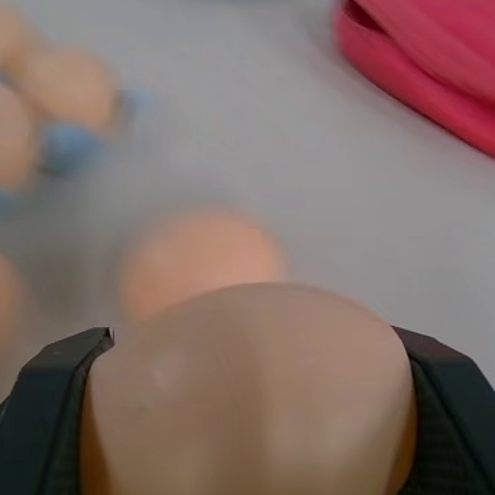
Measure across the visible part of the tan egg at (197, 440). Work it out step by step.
Physical size ~ 4.3 cm
Edge pixels: (81, 447), (412, 429)
Size in pixels = sqrt((412 - 81)**2 + (447 - 429)**2) = 331 px
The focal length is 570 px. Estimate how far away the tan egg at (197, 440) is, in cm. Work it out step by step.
Distance = focal length * physical size / size in pixels = 570 * 4.3 / 331 = 7.4 cm
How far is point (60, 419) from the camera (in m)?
0.067
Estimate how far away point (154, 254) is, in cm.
17.4
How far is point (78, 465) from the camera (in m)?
0.071
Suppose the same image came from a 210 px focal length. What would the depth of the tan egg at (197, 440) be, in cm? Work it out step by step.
Distance = focal length * physical size / size in pixels = 210 * 4.3 / 331 = 2.7 cm
